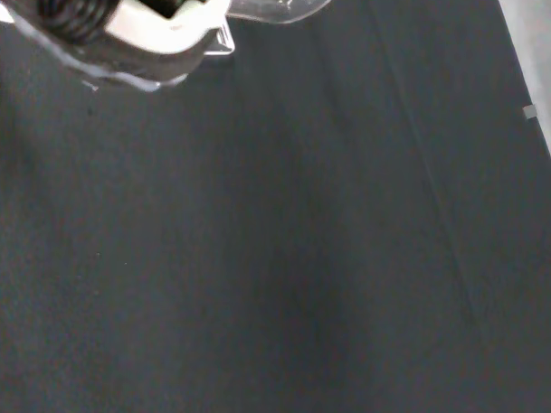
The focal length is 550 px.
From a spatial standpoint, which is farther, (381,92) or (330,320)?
(381,92)

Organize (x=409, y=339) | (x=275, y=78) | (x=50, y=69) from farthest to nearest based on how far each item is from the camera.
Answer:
(x=409, y=339) > (x=275, y=78) > (x=50, y=69)

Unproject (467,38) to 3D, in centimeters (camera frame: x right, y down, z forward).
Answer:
(22.7, -20.0, 65.8)

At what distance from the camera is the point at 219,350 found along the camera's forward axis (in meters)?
0.340

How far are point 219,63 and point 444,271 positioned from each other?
11.30 inches

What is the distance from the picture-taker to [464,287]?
1.761 feet

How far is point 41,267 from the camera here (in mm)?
281

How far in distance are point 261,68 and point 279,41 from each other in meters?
0.036

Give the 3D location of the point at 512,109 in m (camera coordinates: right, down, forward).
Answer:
(0.298, -0.122, 0.700)

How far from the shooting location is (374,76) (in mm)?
514

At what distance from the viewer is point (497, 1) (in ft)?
2.442

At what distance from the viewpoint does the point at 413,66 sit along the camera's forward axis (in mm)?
564

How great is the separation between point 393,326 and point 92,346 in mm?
253

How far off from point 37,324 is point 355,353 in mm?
233

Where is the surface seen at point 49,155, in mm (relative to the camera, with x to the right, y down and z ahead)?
(-120, -27, 296)

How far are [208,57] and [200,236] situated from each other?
0.128 meters

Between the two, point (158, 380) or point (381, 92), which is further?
point (381, 92)

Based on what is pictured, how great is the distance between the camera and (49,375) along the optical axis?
0.273 meters

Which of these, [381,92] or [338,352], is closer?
[338,352]

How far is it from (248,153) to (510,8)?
70.3cm

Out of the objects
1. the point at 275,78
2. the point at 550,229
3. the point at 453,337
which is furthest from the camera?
the point at 550,229

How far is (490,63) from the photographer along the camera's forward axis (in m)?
0.687

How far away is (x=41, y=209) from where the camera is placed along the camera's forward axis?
0.287m
